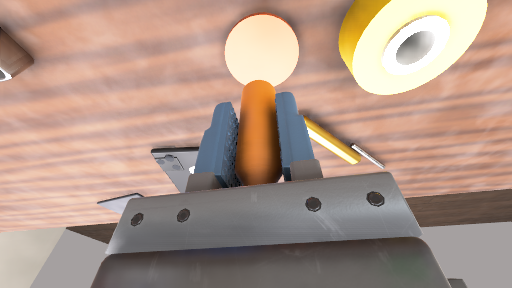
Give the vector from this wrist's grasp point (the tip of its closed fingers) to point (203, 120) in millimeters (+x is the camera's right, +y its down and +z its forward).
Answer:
(-66, -13, 113)

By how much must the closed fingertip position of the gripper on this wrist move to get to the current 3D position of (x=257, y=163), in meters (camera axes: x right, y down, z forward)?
(-0.001, 0.025, -0.036)

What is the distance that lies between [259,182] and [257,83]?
7.7 centimetres

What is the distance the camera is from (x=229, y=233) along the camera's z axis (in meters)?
0.060

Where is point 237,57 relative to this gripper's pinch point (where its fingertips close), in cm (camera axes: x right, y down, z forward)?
(-1.8, -6.2, 4.8)

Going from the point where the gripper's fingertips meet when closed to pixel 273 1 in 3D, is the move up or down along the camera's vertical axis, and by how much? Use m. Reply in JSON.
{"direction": "up", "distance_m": 0.094}

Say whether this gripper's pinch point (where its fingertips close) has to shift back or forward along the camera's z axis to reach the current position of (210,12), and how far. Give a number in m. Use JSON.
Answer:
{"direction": "forward", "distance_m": 0.027}

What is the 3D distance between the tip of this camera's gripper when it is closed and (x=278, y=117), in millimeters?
32

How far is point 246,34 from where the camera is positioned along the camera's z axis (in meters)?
0.164

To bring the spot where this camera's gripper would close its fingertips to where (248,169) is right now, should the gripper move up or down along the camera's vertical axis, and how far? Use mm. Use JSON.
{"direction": "down", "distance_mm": 28}

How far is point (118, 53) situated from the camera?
0.595 ft

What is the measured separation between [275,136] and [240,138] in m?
0.019

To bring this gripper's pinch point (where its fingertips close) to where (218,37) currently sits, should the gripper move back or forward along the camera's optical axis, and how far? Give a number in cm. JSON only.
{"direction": "forward", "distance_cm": 4.1}

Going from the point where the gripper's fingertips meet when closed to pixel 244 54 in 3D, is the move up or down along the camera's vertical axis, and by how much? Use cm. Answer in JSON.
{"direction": "up", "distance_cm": 6.4}

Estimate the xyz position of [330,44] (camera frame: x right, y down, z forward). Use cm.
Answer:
(6.6, -8.8, 17.6)

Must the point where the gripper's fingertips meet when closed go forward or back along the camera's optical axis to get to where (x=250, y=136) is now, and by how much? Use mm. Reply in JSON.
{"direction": "back", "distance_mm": 26}

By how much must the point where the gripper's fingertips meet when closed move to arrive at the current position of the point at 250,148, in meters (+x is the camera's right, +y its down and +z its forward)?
(-0.005, 0.018, -0.031)

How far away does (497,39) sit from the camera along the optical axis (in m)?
0.173

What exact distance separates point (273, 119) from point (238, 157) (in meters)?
0.033

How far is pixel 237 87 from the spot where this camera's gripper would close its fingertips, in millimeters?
92
